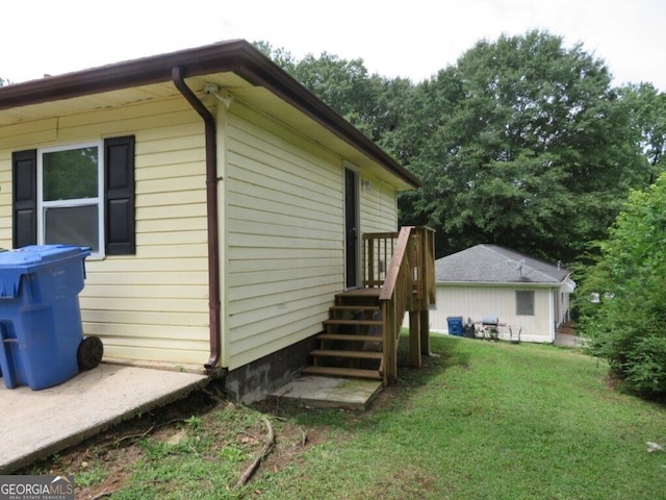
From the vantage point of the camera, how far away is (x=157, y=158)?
12.9 feet

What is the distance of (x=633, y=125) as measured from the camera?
74.4 feet

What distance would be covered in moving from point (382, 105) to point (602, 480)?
26.1 meters

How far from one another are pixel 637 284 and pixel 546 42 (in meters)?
20.7

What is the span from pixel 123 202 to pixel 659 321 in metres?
6.94

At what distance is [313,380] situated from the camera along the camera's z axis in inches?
192

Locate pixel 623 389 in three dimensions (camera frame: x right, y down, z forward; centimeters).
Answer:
(385, 184, 552)

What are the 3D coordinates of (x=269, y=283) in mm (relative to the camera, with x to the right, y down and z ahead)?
(-688, 364, 4484)

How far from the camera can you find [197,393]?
11.3ft

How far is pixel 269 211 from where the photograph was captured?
451 cm

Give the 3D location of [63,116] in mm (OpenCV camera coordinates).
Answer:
(-2760, -1372, 4281)

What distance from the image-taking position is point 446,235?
25234 mm

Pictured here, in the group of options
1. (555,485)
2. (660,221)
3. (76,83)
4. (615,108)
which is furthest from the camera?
(615,108)

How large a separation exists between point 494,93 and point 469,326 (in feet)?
45.4

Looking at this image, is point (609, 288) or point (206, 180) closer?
point (206, 180)

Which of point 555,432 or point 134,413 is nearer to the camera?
point 134,413

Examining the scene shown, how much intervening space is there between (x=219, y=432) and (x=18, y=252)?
86.3 inches

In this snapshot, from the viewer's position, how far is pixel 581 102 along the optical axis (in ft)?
69.7

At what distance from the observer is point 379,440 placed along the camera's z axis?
3.36 m

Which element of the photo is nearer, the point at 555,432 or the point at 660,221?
the point at 555,432

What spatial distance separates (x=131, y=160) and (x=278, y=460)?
9.91 ft

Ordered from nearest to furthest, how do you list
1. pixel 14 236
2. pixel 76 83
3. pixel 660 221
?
pixel 76 83, pixel 14 236, pixel 660 221

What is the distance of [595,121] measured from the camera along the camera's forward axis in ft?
67.8
